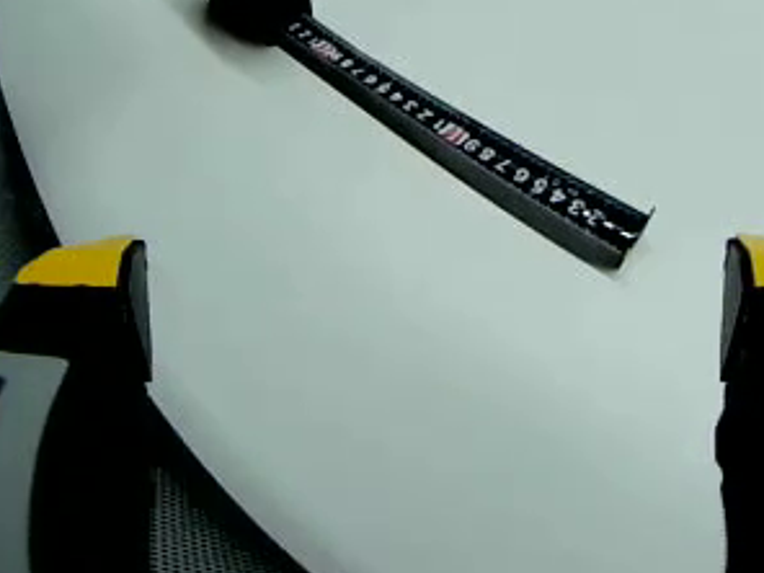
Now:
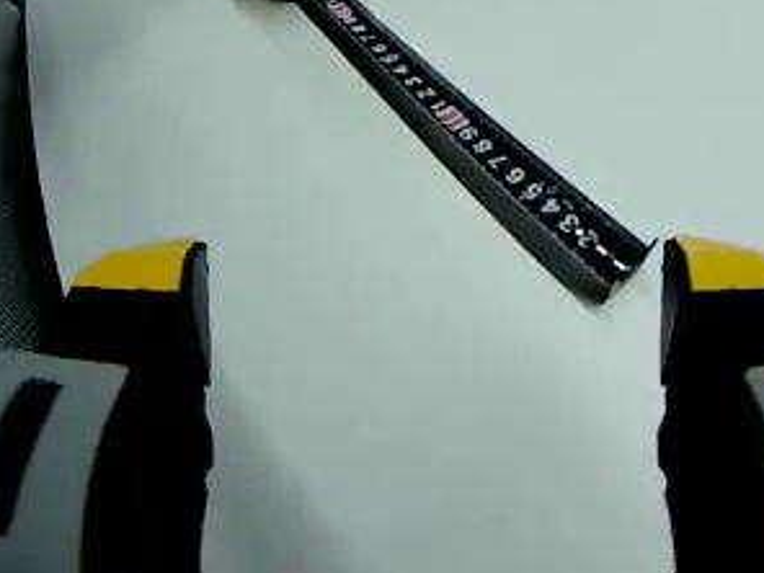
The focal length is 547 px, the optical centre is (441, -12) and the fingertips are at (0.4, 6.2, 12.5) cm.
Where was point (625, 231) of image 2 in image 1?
[625, 205]
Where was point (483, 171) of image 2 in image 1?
[494, 176]
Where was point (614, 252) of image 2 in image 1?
[620, 224]
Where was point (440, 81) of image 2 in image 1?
[434, 101]
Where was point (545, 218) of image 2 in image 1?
[556, 206]
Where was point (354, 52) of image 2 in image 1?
[347, 86]
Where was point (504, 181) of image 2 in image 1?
[513, 182]
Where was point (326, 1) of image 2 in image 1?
[308, 41]
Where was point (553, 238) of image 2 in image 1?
[566, 222]
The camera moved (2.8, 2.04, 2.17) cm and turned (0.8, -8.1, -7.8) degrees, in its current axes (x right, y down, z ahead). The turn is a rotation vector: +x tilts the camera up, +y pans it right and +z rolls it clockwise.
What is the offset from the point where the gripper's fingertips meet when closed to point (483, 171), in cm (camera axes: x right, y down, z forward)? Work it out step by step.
Match in image 1: (494, 176)
Lens distortion: small
Corrected for the turn = (494, 176) rotated by (-0.8, 8.1, 7.8) degrees = (546, 200)
Shift in x = 546 - 483 = 63 px
Pixels from centre = 546 - 441 = 105 px
Depth = (focal length · move right - pixels from centre · move ahead) / shift = (547 · 2.8 - 105 · 2.17) / 63 = (1531.6 - 227.85) / 63 = 1303.75 / 63 = 20.7 cm
Right of the camera ≈ 1.7 cm
Down from the camera ≈ 7.2 cm
Offset = (right, down, depth) - fingertips = (1.7, 7.2, 20.7) - (0.4, 6.2, 12.5) = (1.3, 1.0, 8.2) cm
Between the fingers? no
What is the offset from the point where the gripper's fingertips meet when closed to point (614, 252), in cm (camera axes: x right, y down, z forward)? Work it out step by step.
Match in image 1: (620, 224)
Lens distortion: noticeable, but triangulation still works here
Corrected for the turn = (620, 224) rotated by (-0.8, 8.1, 7.8) degrees = (674, 275)
Shift in x = 674 - 614 = 60 px
Pixels from centre = 674 - 441 = 233 px
Depth = (focal length · move right - pixels from centre · move ahead) / shift = (547 · 2.8 - 233 · 2.17) / 60 = (1531.6 - 505.61) / 60 = 1025.99 / 60 = 17.1 cm
Right of the camera ≈ 6.1 cm
Down from the camera ≈ 9.4 cm
Offset = (right, down, depth) - fingertips = (6.1, 9.4, 17.1) - (0.4, 6.2, 12.5) = (5.7, 3.2, 4.6) cm
Between the fingers? no
